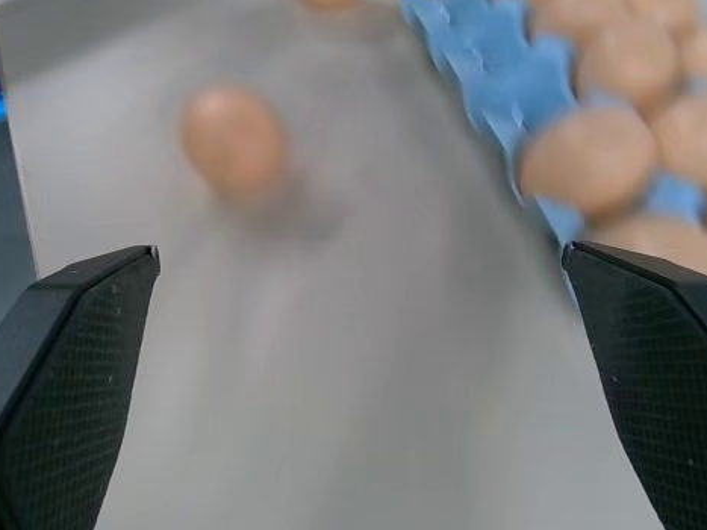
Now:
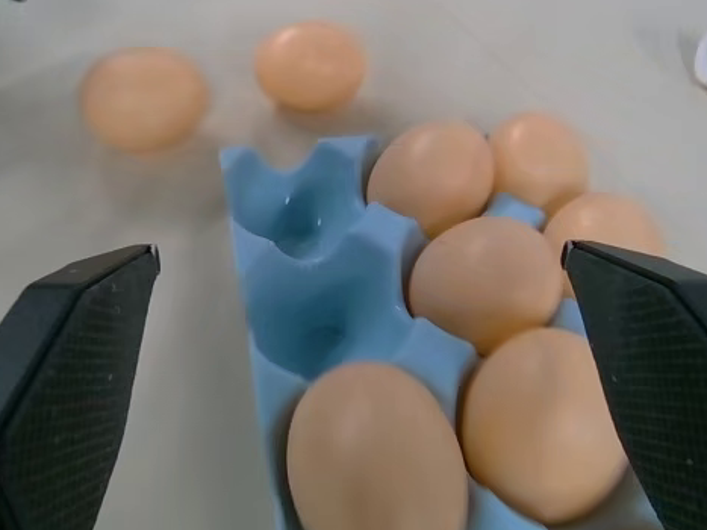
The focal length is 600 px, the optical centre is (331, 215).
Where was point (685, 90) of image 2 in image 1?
out of view
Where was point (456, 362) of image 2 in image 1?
[568, 49]
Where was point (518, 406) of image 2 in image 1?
[610, 54]
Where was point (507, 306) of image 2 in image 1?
[596, 19]
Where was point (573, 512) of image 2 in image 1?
[649, 103]
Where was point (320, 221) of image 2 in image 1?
[461, 22]
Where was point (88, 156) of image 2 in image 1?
[293, 15]
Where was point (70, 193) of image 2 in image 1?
[290, 33]
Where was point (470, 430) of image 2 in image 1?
[582, 79]
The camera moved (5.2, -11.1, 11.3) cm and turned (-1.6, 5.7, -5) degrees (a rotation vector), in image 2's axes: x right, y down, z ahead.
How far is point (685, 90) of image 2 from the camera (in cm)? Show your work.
Same point in image 1: out of view, so can't triangulate
Estimated depth ≈ 33.3 cm
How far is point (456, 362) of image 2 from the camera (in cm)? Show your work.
Same point in image 1: (568, 49)
Lens distortion: small
Corrected for the turn = (568, 49) rotated by (1.6, -5.7, 5) degrees = (517, 55)
Disparity in y = 55 − 362 = -307 px
Pixels from centre = 55 − 215 = -160 px
Depth = (focal length × move down − pixels from centre × move ahead) ÷ disparity = (600 × (-11.1) − (-160) × 11.3) ÷ (-307) = (-6660 − (-1808)) ÷ (-307) = -4852 ÷ (-307) = 15.8 cm
